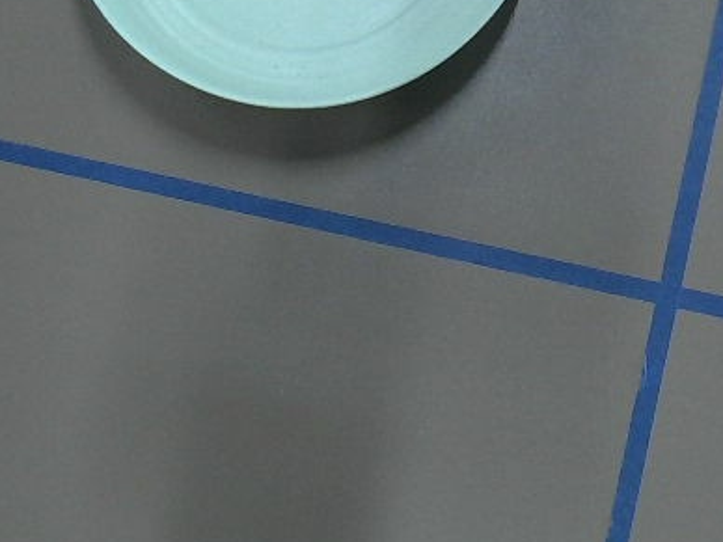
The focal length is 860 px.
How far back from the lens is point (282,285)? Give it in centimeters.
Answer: 41.9
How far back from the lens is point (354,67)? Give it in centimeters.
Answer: 42.2
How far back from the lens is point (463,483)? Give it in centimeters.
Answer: 40.1
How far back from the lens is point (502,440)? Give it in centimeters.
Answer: 40.4
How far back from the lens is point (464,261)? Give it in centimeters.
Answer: 41.8
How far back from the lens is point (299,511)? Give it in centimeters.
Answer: 40.1
